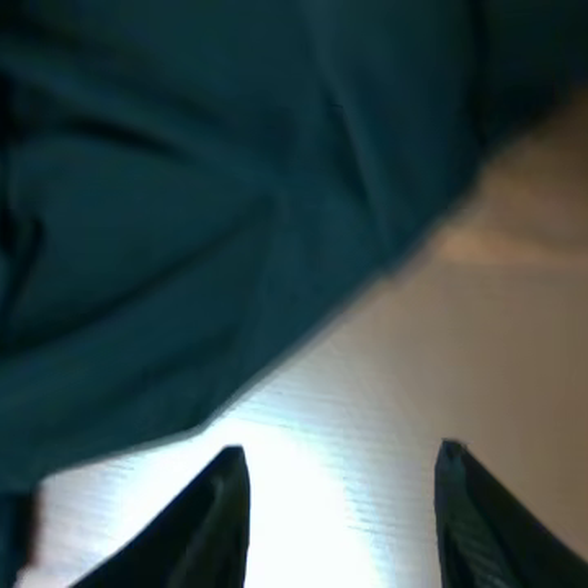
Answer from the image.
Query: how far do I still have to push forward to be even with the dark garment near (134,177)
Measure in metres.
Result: 0.195 metres
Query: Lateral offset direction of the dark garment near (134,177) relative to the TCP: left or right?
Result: Left
